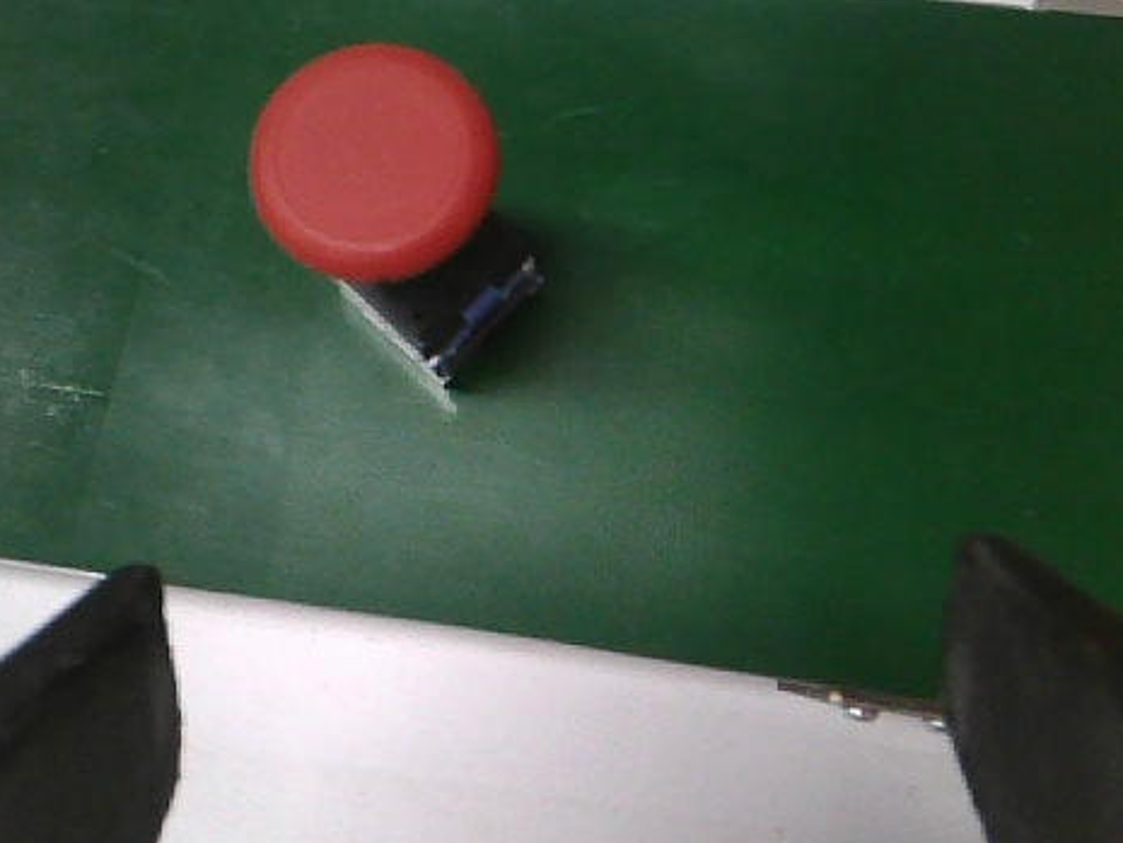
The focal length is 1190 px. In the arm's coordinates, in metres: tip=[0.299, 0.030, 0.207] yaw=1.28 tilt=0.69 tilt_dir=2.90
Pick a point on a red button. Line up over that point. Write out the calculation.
Red button: at (375, 160)
Going straight down, the gripper lands at: (607, 695)
Error right in the picture ≈ -0.030 m
Error up in the picture ≈ 0.073 m
Picture right, in the arm's axes = (cos(yaw), sin(yaw)) = (cos(1.28), sin(1.28)) = (0.287, 0.958)
Picture up, in the arm's axes = (-sin(yaw), cos(yaw)) = (-0.958, 0.287)
Move = error right · picture right + error up · picture up = -0.030 · (0.287, 0.958) + 0.073 · (-0.958, 0.287) = (-0.079, -0.008) m
New position = tip + move = (0.299, 0.030) + (-0.079, -0.008) = (0.220, 0.022) m
Distance to move = √((-0.079)² + (-0.008)²) = 0.079 m
Lined up before the move (within 0.02 m)? 0.079 ≥ 0.02, so no
